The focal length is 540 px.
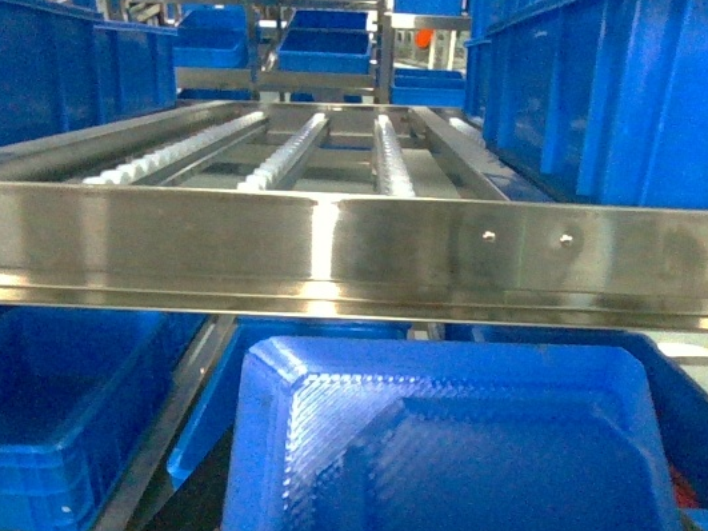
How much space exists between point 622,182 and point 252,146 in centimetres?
89.2

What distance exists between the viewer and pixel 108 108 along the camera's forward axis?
2.920ft

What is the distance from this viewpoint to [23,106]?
0.645m

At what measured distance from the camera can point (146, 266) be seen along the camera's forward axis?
40.8cm

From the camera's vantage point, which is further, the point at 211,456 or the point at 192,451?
the point at 192,451

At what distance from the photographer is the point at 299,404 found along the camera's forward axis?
0.069m

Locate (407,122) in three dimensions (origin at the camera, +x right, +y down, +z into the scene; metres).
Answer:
(0.117, -0.313, 1.186)

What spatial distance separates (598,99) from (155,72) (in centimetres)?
93.9

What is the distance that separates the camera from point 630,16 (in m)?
0.354

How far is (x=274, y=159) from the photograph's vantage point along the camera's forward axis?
695 millimetres

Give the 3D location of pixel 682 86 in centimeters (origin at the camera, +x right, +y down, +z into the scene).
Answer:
(22.2, -12.2, 36.4)

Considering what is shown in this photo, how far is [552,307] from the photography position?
0.406 meters

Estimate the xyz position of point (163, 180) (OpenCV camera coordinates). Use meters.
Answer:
(-0.233, -0.104, 0.668)

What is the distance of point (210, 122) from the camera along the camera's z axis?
111.5 cm

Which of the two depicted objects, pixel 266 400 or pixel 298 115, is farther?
pixel 298 115

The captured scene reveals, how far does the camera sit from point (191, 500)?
0.225 feet

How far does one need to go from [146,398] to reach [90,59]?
557 mm

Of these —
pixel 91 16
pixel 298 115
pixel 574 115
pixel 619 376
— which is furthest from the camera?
pixel 298 115

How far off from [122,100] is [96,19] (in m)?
0.166

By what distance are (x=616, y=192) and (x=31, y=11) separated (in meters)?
0.676

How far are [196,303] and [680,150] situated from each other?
1.215ft

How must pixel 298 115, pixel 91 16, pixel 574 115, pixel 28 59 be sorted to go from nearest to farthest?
1. pixel 574 115
2. pixel 28 59
3. pixel 91 16
4. pixel 298 115

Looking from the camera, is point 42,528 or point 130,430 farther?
point 130,430
